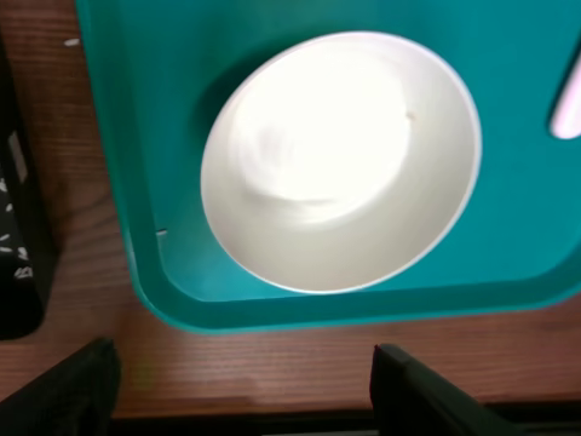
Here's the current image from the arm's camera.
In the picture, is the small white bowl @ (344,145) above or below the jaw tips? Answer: above
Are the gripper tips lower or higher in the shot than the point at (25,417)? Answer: higher
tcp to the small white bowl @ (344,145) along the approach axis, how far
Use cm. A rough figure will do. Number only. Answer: 13
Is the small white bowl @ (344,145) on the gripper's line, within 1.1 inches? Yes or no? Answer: no
